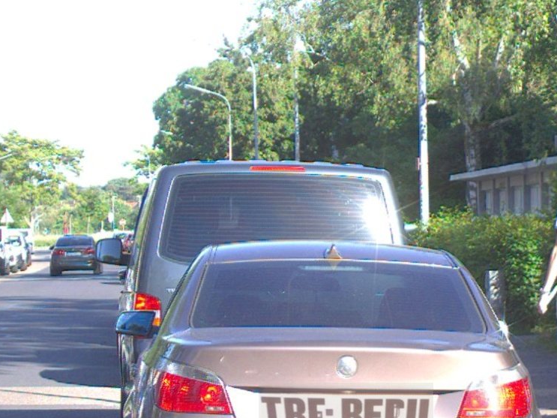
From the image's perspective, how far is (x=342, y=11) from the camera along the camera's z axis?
73.2 m

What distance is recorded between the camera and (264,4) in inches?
2850

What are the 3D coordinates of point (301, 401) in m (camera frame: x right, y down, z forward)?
(0.09, 0.76, 10.13)

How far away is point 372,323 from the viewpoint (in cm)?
1109

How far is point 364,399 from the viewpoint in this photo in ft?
33.6

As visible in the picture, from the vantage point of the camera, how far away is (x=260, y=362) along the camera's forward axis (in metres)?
10.3

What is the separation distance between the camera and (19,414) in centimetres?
2110

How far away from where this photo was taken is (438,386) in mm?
10362

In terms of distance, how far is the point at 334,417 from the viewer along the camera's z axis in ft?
34.4

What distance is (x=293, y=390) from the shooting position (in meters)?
10.3
